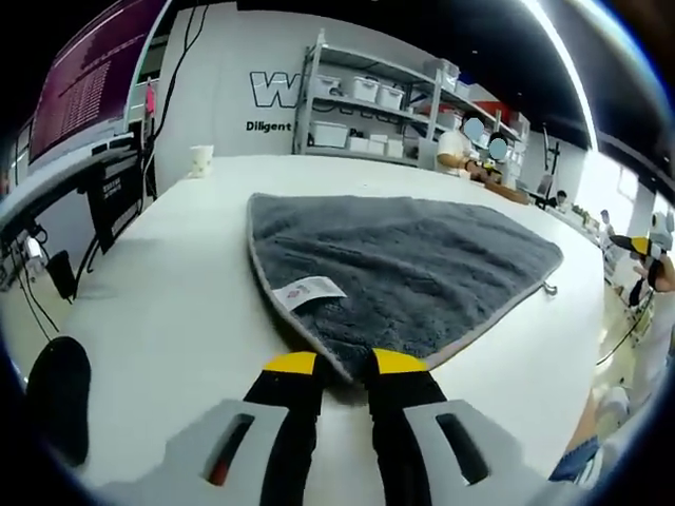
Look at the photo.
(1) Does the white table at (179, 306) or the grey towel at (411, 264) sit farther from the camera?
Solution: Looks like the grey towel.
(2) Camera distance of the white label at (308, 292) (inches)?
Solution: 6.5 inches from the camera.
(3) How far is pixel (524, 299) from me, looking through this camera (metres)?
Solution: 0.205 metres from the camera.
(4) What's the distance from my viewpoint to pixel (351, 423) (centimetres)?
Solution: 9.3 centimetres, roughly.
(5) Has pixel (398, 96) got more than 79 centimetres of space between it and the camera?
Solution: yes
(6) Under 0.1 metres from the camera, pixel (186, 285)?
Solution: no
